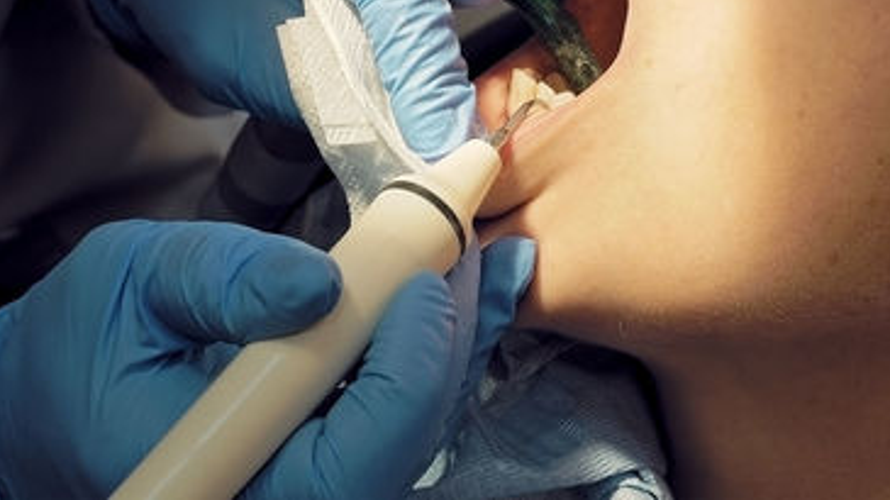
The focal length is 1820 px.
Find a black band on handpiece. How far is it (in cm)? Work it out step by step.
Pixel: (435, 203)
Opposite edges: (401, 179), (466, 240)
Span in pixels = √((466 - 401)² + (240 - 179)²) = 89 px
Actual span ≈ 2.2 cm
Depth = focal length × actual span / span in pixels = 1820 × 2.2 / 89 = 45.0 cm
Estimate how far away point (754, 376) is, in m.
0.472
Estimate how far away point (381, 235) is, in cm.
44.3
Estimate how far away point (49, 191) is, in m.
0.623
